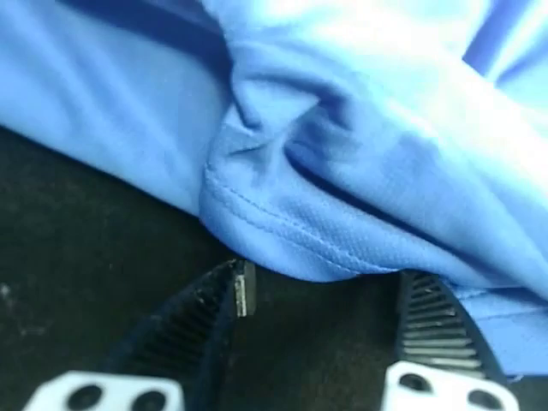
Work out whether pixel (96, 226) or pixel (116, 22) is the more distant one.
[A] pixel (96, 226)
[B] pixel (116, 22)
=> A
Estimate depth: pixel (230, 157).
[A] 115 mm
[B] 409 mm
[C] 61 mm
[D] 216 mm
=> A
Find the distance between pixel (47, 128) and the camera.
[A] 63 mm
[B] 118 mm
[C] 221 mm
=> B
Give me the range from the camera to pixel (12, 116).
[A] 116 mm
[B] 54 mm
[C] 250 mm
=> A
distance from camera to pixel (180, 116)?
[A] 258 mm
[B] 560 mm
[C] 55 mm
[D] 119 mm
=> D
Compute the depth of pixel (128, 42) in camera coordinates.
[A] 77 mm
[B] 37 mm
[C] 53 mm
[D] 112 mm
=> D
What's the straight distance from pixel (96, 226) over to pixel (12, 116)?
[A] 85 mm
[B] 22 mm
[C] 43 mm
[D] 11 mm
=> C
